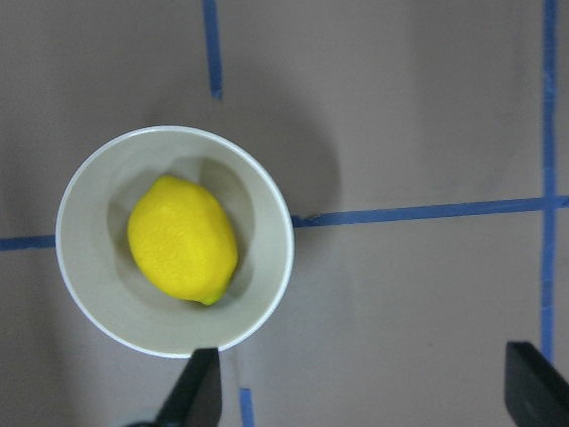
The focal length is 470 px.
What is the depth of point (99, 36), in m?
0.342
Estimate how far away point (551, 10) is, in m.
0.332
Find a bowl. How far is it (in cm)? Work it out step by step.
Pixel: (155, 323)
Edges: (55, 241), (293, 241)
Apparent size = 293 − 55 = 238 px
True size ≈ 15.1 cm
Depth = focal length × true size ÷ apparent size = 470 × 15.1 ÷ 238 = 29.8 cm
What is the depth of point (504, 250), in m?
0.362
